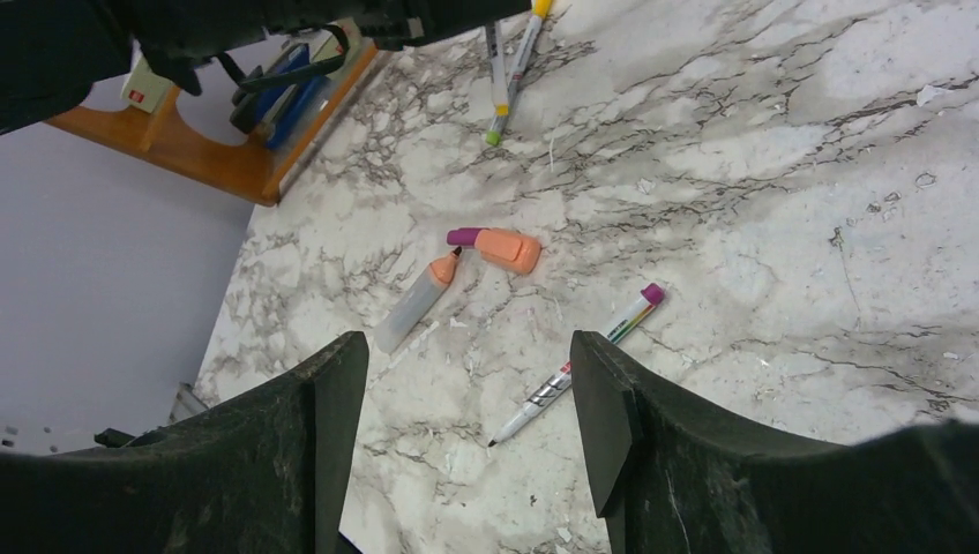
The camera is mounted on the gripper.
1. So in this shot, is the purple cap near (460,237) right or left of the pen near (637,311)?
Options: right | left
left
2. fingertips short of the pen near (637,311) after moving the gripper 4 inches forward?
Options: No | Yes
No
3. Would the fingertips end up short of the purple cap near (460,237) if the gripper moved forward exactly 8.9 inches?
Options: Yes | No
No
